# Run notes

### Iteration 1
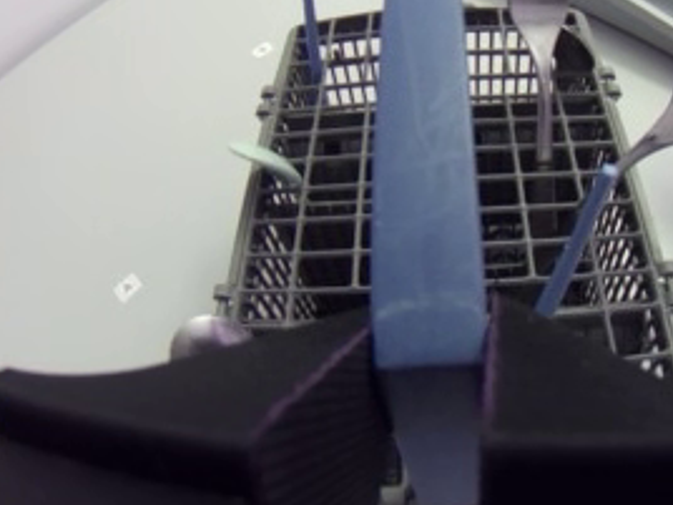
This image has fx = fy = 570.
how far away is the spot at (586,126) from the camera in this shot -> 22.0 cm
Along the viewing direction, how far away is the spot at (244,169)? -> 39.4 cm
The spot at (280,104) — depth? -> 25.6 cm

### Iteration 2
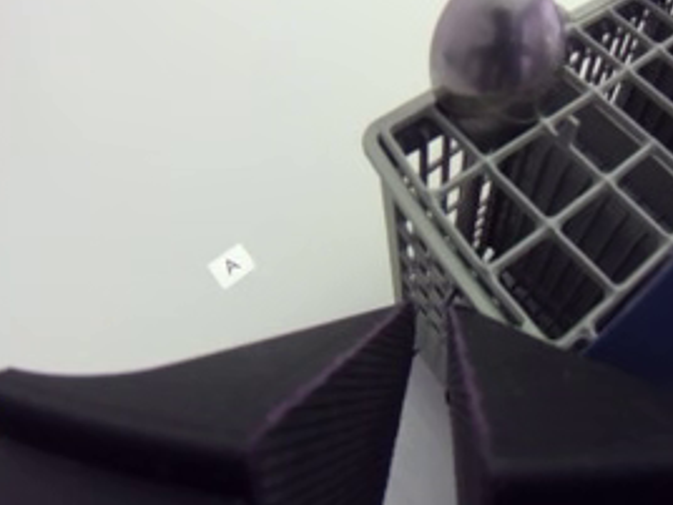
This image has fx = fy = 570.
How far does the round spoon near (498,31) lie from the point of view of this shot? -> 11.2 cm
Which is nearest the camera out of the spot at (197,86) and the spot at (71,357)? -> the spot at (71,357)

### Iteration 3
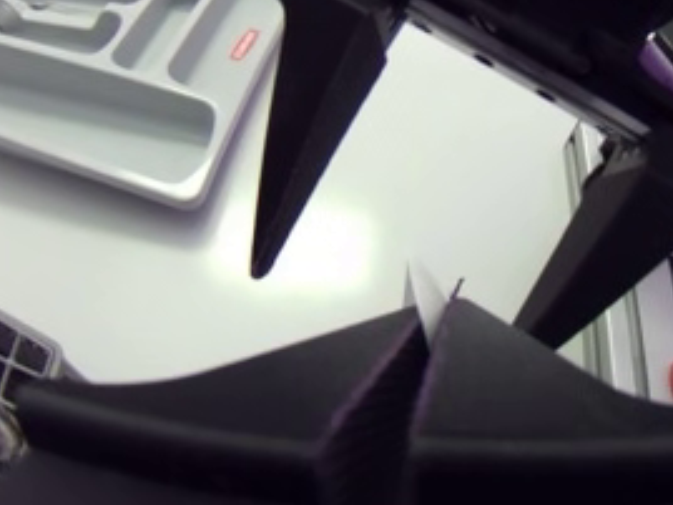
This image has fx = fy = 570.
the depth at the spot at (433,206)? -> 40.8 cm
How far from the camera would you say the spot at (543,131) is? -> 44.9 cm
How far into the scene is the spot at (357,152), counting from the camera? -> 42.9 cm
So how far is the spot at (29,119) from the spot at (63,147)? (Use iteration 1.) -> 8.0 cm

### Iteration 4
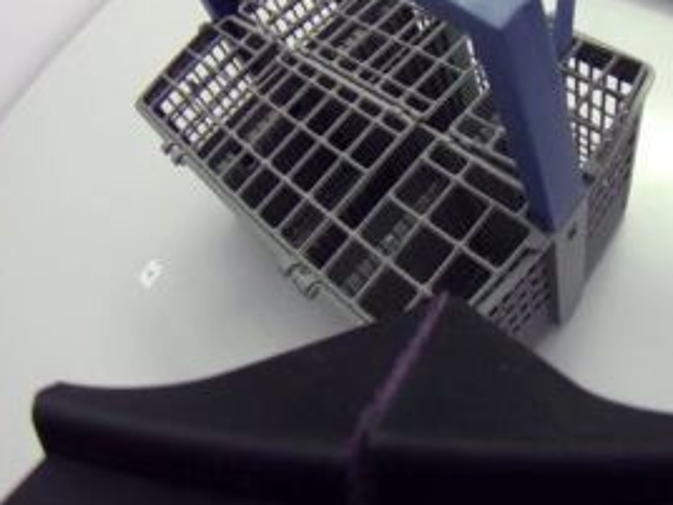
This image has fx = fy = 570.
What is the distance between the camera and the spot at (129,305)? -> 39.6 cm
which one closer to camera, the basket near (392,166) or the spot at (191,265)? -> the basket near (392,166)
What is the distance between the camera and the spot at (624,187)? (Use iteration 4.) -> 24.9 cm
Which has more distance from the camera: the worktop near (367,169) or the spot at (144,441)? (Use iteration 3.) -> the worktop near (367,169)
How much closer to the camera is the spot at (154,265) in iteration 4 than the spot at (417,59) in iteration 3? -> 8.1 cm
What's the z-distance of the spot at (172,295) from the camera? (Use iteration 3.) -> 36.8 cm
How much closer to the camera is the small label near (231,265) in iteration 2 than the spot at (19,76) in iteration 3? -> 18.2 cm
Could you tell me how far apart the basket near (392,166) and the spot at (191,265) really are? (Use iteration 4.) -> 21.0 cm
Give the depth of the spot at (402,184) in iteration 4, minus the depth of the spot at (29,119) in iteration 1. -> -27.2 cm
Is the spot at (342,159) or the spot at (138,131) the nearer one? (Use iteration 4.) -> the spot at (342,159)
